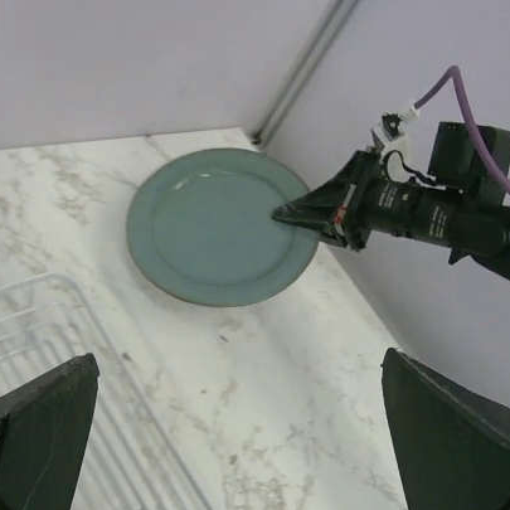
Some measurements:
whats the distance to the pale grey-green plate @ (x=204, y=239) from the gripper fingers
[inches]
approx. 17.6in
